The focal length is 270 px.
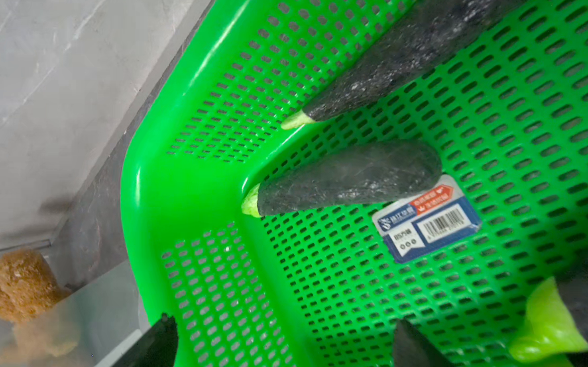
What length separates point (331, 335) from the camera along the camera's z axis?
218 millimetres

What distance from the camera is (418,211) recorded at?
17.1cm

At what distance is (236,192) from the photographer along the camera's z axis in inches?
9.54

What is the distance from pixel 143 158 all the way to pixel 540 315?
23.7 cm

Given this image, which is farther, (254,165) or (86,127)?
(86,127)

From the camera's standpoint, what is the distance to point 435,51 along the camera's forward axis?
13.6 centimetres

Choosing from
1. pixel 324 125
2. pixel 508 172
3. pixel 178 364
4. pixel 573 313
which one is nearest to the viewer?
pixel 178 364

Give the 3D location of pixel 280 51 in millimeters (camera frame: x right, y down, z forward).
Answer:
(-8, -67, 145)

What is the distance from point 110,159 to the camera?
0.397 m

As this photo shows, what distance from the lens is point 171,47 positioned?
29.7cm

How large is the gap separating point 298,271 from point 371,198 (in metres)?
0.101

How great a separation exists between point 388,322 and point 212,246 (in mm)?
144

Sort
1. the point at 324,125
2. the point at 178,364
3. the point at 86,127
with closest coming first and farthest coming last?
the point at 178,364
the point at 324,125
the point at 86,127

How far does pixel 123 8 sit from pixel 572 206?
36.8 cm

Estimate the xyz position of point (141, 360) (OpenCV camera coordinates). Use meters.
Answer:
(-0.039, 0.042, 0.068)

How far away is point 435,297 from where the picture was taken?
0.569 ft

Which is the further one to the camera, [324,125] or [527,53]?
[324,125]

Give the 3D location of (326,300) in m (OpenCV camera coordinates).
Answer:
(0.025, 0.088, 0.217)

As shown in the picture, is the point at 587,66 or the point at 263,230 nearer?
the point at 587,66

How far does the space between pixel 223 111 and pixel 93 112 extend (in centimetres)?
30.0

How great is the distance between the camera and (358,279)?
0.650ft

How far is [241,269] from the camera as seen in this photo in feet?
0.749

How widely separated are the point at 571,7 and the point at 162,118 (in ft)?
0.712
